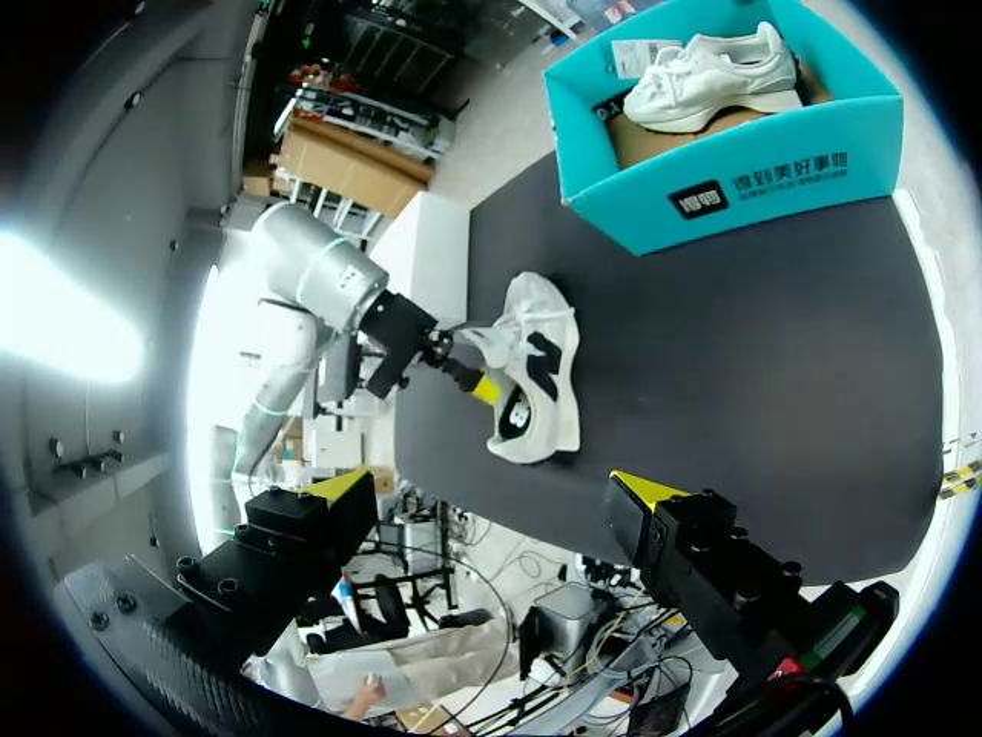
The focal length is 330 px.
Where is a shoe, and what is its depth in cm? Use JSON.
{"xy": [530, 346], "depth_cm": 42.2}
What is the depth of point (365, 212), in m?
4.545
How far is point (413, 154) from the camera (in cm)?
303.8
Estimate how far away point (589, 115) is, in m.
0.390
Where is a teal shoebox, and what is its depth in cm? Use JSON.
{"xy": [660, 191], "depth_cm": 25.1}
